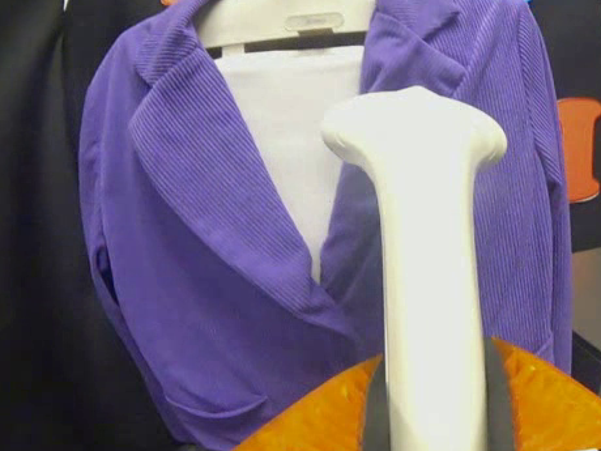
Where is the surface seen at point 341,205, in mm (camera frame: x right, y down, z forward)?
(31, -17, 322)

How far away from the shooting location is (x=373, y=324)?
1.061 feet

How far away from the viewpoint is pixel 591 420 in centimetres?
7.5

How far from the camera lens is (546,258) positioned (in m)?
0.316

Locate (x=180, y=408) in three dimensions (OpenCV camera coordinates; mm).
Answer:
(-124, 191, 353)

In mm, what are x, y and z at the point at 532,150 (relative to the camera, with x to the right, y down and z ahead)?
(189, -69, 309)

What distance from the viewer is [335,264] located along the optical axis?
327mm

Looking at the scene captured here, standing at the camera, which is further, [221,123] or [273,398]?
[273,398]

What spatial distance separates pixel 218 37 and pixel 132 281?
24.7 cm

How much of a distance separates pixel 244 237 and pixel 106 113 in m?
0.184

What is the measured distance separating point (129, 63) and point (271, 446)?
1.189ft

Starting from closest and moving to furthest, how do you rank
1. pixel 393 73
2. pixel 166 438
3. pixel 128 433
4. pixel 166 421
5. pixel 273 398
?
pixel 393 73 < pixel 273 398 < pixel 166 421 < pixel 128 433 < pixel 166 438

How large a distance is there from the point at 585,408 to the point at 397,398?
0.163 feet

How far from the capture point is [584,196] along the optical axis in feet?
3.083

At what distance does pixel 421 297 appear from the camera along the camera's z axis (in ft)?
0.392

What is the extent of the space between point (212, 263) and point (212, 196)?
5.9cm

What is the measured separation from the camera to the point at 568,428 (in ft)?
0.248

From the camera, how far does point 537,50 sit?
0.310 meters

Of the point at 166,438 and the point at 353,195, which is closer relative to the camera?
the point at 353,195

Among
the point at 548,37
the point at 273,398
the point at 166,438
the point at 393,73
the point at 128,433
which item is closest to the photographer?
the point at 393,73

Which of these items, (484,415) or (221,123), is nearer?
(484,415)

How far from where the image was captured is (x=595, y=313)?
1.390ft

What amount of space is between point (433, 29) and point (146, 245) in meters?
0.309
